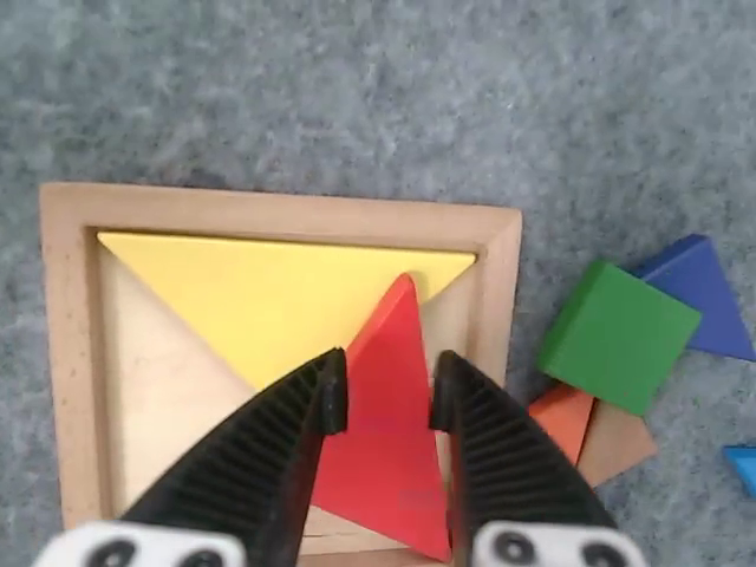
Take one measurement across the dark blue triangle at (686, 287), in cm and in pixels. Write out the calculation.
Real span: about 4.0 cm
Edge pixels: (666, 247), (721, 356)
Span in the image = sqrt((721 - 666)^2 + (356 - 247)^2) = 122 px
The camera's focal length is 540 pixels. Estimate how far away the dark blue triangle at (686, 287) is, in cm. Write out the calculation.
Distance = focal length * real span / span in the image = 540 * 4.0 / 122 = 17.7 cm
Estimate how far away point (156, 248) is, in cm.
13.5
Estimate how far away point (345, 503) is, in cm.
15.0
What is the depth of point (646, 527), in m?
0.190
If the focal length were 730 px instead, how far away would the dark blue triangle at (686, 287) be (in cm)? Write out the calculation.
Distance = focal length * real span / span in the image = 730 * 4.0 / 122 = 23.9 cm
